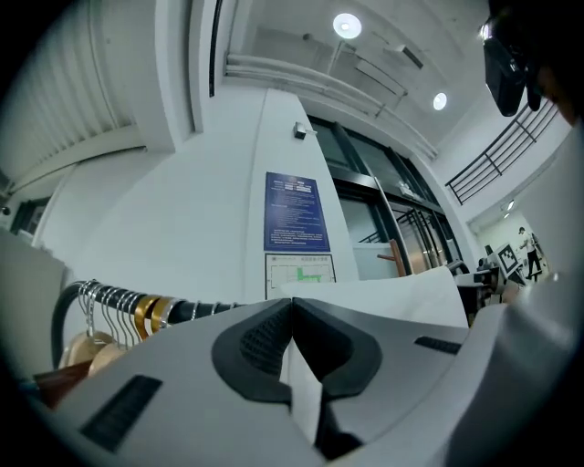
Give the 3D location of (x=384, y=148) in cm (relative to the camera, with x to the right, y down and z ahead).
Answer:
(246.6, -218.5, 288.0)

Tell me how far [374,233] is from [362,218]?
208 mm

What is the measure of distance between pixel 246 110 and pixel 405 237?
91.42 inches

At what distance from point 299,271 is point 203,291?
1.200 feet

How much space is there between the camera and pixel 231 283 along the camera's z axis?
1.502ft

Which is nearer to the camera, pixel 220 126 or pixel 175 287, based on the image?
pixel 175 287

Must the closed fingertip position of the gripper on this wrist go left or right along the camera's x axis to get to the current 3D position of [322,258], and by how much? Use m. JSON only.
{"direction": "right", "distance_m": 0.133}

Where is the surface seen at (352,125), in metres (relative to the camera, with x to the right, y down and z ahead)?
(1.370, -2.335, 2.443)

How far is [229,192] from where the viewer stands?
24.58 inches

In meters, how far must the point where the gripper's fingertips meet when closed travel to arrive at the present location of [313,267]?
0.469

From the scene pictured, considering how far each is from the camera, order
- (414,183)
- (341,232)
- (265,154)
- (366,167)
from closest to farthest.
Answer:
(341,232), (265,154), (366,167), (414,183)

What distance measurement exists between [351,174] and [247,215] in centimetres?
135.7

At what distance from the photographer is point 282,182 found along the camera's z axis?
2.379 feet

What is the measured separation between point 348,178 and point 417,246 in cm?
133.9

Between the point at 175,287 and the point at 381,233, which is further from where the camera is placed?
the point at 381,233

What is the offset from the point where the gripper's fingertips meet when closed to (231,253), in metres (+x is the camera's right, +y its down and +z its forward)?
(-0.235, 0.030, 0.397)

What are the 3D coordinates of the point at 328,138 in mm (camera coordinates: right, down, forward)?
(737, -1781, 2290)

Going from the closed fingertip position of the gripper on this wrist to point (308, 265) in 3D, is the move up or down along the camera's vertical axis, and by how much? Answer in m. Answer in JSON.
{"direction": "down", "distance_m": 0.089}

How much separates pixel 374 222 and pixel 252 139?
1491mm

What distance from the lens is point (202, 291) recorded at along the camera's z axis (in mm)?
418

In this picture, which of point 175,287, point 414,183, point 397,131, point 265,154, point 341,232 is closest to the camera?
point 175,287

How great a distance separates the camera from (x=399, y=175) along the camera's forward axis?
2.611 metres

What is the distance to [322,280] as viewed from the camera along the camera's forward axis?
1.792 feet

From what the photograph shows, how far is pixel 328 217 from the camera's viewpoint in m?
0.705

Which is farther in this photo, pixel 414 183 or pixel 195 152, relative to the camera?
pixel 414 183

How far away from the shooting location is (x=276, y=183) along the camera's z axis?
71.2cm

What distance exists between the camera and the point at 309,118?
91.45 inches
